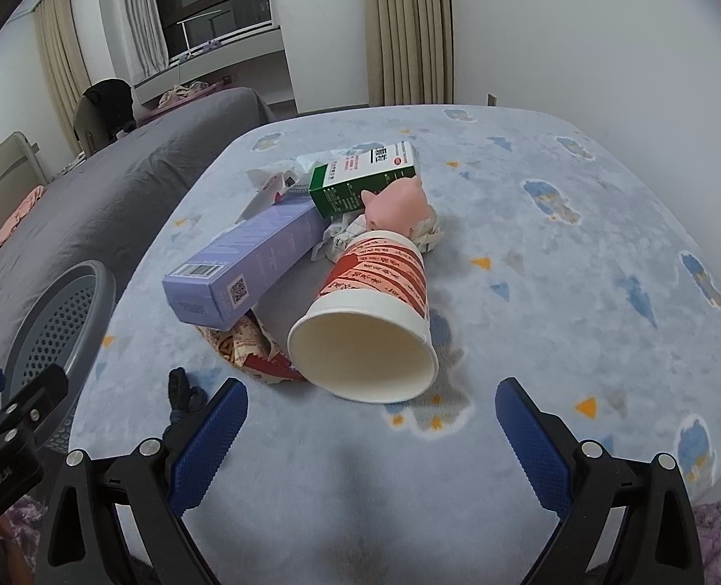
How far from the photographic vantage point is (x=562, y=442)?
63 mm

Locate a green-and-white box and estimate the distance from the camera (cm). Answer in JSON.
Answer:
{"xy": [365, 177], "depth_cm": 20.4}

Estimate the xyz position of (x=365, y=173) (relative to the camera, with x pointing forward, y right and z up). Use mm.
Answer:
(204, 3, 83)

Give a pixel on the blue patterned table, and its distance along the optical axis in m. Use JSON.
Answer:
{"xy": [571, 283], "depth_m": 0.202}

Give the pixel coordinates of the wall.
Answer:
(621, 37)

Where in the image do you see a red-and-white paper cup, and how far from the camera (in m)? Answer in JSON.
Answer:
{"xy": [375, 313], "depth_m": 0.122}

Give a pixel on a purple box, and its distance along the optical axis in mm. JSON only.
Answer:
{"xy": [250, 268], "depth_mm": 168}

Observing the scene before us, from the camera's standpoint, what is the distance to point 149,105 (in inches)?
72.36

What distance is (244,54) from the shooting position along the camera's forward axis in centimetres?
165.1

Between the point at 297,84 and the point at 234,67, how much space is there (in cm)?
86.7

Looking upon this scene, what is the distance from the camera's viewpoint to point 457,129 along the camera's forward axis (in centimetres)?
42.3

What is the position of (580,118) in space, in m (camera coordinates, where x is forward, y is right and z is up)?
(0.540, 0.548, 0.452)

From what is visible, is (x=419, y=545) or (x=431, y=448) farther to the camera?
(x=431, y=448)

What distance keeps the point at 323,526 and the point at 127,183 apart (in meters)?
0.739

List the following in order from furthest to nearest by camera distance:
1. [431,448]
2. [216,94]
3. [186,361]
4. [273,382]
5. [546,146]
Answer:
[216,94] > [546,146] > [186,361] > [273,382] > [431,448]

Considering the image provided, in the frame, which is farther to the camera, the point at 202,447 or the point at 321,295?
the point at 321,295

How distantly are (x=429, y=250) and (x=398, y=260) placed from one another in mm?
76

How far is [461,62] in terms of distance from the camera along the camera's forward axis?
132.4 centimetres

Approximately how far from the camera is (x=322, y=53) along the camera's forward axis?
5.074ft

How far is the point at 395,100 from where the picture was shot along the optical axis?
1692 mm

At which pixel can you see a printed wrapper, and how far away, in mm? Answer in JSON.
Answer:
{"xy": [250, 353], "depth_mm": 159}

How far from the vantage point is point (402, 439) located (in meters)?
0.150

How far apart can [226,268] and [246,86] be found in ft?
9.169
